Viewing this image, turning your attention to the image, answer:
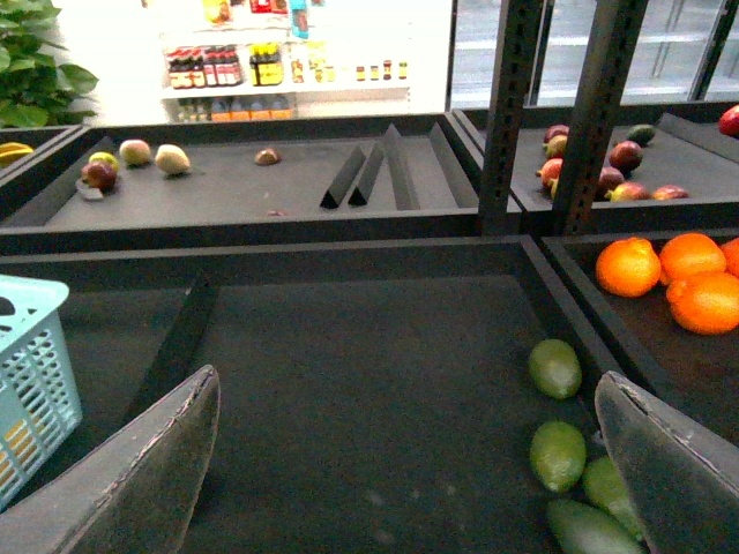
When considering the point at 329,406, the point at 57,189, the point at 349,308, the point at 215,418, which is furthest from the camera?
the point at 57,189

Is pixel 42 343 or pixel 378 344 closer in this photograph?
pixel 42 343

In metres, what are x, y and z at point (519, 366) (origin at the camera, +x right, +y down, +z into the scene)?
(0.214, 0.120, 0.659)

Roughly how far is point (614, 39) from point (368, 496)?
700mm

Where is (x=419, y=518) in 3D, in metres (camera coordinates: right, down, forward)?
(0.052, 0.248, 0.480)

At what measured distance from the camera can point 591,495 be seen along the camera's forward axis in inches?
17.95

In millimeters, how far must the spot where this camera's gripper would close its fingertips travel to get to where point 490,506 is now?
460

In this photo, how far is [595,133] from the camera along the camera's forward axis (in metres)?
0.734

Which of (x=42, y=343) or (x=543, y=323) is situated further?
(x=543, y=323)

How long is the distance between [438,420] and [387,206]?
0.622 m

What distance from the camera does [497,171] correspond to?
2.564 ft

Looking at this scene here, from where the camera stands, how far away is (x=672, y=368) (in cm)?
63.8

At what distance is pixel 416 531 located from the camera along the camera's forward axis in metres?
0.469

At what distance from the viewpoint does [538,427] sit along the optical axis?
1.858ft

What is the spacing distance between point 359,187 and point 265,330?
1.710ft

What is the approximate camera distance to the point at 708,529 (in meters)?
0.072

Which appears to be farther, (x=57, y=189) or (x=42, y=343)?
(x=57, y=189)

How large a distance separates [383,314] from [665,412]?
2.264 ft

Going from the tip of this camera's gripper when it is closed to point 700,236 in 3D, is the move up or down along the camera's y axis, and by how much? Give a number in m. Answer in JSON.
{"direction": "up", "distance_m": 0.101}

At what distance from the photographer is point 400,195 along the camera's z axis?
1111mm

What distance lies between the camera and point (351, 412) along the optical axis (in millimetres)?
599

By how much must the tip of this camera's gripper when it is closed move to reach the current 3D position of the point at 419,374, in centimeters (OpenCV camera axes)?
(6.3, 10.8, 55.3)

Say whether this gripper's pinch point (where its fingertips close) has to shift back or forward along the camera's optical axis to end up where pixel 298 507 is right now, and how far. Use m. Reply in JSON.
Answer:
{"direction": "forward", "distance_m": 0.394}

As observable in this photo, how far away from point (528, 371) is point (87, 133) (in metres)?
1.482

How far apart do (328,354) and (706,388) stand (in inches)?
20.41

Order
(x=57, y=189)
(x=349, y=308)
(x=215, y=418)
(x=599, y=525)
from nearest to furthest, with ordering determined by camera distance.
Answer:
1. (x=215, y=418)
2. (x=599, y=525)
3. (x=349, y=308)
4. (x=57, y=189)

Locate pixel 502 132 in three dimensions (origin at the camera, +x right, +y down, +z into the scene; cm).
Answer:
(21.5, -24.4, 74.3)
